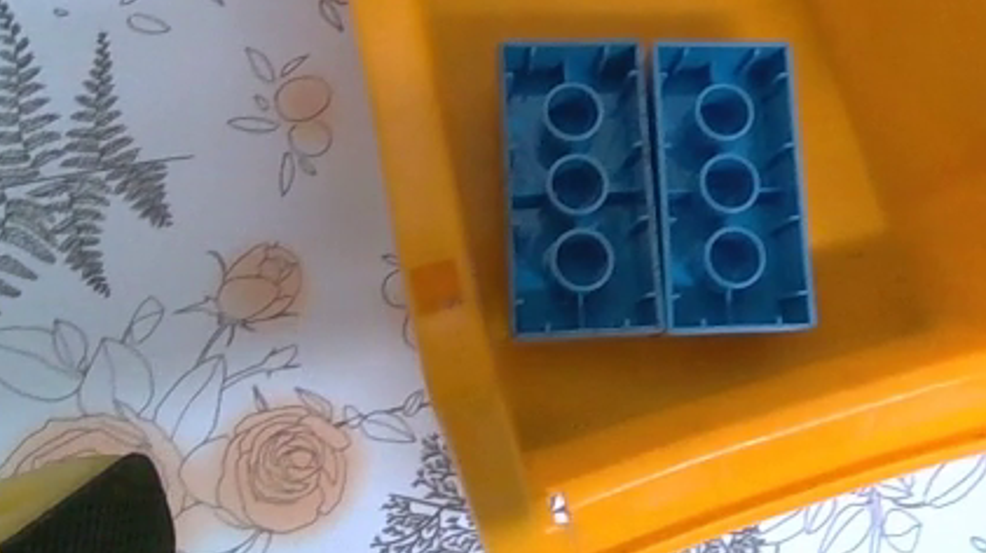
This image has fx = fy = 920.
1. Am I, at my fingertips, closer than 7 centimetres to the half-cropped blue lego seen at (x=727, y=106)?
Nope.
